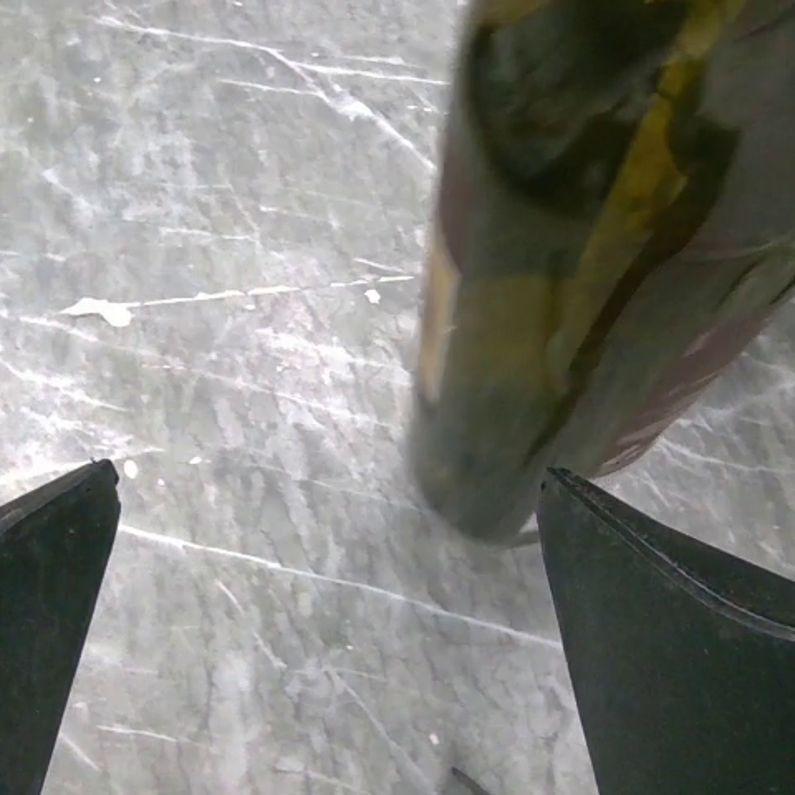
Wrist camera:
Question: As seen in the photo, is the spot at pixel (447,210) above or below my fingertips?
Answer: above

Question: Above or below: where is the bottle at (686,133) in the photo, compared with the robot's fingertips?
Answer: above

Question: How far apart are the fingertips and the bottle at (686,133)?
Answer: 91 millimeters

